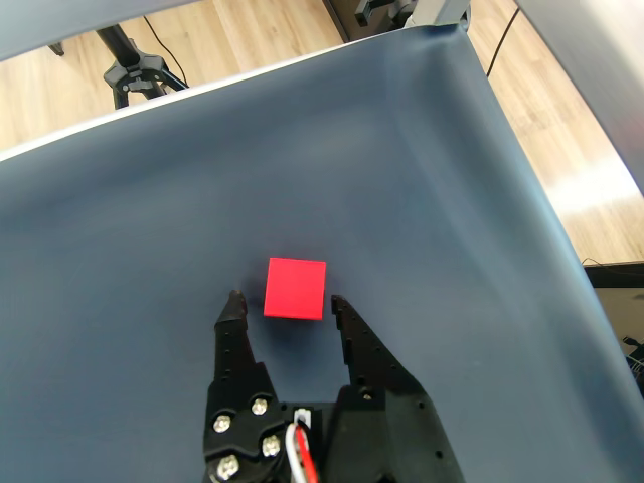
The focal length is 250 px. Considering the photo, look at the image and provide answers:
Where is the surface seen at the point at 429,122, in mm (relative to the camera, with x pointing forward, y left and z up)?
(168, -78, 81)

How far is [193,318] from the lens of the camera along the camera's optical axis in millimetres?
142

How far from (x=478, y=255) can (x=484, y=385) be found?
78mm

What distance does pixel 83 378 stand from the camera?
13.2 centimetres

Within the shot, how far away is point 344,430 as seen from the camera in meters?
0.068

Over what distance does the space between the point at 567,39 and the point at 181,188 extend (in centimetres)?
19.4

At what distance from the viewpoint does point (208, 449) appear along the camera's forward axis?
0.219 feet

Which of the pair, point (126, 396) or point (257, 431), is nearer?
point (257, 431)

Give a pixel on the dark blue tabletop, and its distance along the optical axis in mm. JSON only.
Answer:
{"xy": [423, 201], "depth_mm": 161}

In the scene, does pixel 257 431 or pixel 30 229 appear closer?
pixel 257 431

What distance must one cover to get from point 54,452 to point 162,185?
0.155m

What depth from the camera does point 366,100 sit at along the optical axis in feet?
0.540

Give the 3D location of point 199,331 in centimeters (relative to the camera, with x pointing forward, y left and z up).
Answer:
(14.1, 6.5, -5.1)

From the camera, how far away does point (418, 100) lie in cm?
16.7

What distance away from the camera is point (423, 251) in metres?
0.157

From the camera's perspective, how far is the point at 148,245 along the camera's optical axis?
0.474 feet

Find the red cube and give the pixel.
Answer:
[296, 288]
